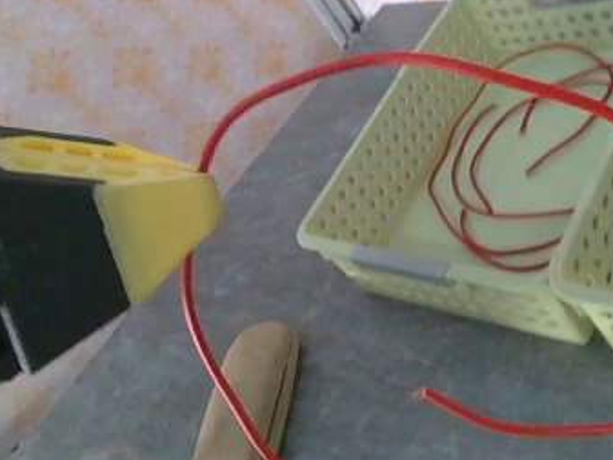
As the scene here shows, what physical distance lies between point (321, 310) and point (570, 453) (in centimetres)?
23.9

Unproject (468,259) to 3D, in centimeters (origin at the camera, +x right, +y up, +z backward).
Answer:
(11.9, -2.1, -53.1)

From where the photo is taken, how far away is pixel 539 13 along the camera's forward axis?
59.5 cm

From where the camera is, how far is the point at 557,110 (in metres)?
0.573

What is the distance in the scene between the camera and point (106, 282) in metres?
0.188

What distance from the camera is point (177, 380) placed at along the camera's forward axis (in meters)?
0.644

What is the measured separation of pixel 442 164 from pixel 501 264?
13.6 centimetres

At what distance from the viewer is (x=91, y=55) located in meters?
0.760

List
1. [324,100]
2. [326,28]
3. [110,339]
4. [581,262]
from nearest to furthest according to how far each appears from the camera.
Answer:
[581,262] → [110,339] → [324,100] → [326,28]

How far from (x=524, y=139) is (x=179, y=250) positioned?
0.440m

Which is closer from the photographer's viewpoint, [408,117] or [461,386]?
[461,386]

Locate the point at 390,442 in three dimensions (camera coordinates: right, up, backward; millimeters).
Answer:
(54, -138, -475)

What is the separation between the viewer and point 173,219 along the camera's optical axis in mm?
196

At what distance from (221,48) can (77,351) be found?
1.295 feet

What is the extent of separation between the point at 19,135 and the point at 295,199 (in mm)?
514

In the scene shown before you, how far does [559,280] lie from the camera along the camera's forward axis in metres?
0.373

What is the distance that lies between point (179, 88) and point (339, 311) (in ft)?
1.261

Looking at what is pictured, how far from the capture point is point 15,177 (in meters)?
0.176

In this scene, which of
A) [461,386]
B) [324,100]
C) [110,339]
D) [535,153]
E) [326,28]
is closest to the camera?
[461,386]

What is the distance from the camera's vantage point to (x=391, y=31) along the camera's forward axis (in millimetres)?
826

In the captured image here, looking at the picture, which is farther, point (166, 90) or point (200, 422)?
point (166, 90)

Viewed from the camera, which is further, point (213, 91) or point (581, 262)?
point (213, 91)

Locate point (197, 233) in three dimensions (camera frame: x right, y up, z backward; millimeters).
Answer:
(-31, -1, -203)
